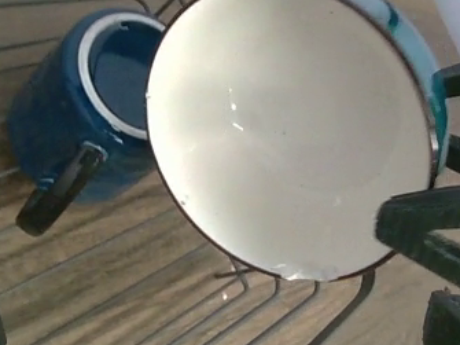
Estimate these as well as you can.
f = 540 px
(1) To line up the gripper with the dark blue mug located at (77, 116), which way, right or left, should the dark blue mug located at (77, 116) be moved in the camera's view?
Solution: right
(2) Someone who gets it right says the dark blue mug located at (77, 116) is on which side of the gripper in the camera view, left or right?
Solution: left
